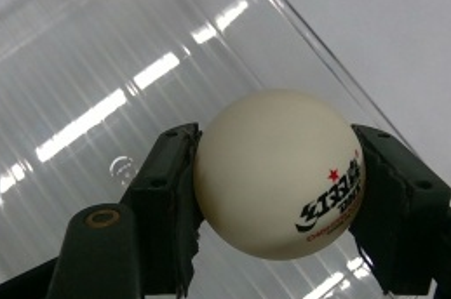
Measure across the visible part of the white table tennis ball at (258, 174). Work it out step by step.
Physical size ≈ 4.0 cm
Opposite edges: (194, 174), (364, 174)
Size in pixels = 364 - 194 = 170 px
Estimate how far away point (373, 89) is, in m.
0.185
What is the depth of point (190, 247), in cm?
8.7
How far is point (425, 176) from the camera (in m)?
0.077
